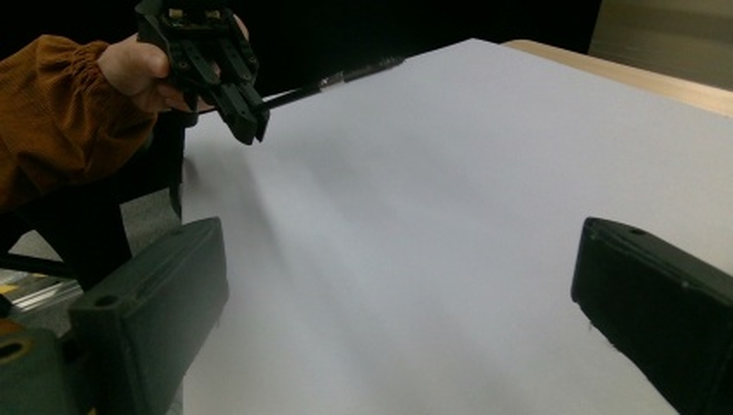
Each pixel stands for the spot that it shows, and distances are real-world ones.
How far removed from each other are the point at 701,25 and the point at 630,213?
1441 millimetres

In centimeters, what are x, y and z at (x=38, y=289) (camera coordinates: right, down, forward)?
(-112.2, 28.3, 128.0)

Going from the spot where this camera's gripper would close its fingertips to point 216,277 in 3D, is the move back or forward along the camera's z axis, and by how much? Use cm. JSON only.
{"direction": "back", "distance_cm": 2.6}

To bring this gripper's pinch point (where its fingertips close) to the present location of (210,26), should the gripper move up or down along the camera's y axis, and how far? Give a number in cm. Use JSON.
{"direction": "up", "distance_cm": 14.3}

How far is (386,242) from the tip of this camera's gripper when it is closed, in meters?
0.173

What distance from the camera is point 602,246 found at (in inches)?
3.21

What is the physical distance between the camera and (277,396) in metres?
0.202

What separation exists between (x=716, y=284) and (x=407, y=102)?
0.441 meters

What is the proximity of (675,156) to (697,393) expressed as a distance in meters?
0.330

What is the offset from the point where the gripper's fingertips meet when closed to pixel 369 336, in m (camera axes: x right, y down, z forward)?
(-0.007, 0.069, 0.111)

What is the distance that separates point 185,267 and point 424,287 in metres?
0.192

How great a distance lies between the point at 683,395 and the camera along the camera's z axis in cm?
6.5

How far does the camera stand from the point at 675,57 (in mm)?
1311

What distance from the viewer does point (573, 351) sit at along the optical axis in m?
0.197

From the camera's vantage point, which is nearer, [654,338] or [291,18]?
[654,338]

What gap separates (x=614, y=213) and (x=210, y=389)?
0.960 ft

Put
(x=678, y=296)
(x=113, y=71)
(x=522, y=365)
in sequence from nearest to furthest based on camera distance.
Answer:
(x=678, y=296), (x=522, y=365), (x=113, y=71)

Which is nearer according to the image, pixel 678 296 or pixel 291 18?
pixel 678 296

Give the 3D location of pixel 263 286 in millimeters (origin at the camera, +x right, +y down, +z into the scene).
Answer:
(-73, 56, 269)

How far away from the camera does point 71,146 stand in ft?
1.056

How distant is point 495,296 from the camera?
231 mm

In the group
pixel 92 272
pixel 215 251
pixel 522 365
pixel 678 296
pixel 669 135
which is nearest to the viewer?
pixel 678 296

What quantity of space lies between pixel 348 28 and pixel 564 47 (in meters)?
0.748

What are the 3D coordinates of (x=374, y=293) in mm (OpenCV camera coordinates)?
(6, 57, 249)

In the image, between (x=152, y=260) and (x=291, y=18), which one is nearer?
(x=152, y=260)

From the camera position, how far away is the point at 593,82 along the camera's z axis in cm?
44.3

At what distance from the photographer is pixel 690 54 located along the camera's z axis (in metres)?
1.269
